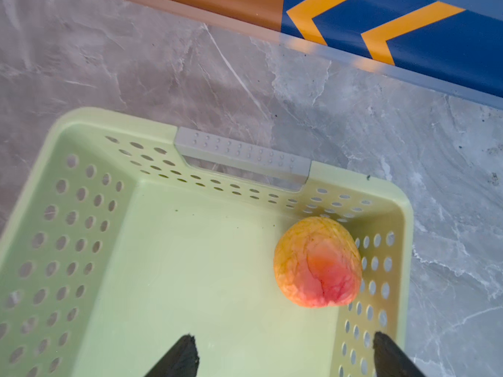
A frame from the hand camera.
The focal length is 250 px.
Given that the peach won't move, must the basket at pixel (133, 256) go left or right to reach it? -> right
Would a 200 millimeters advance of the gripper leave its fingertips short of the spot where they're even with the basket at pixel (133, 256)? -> no
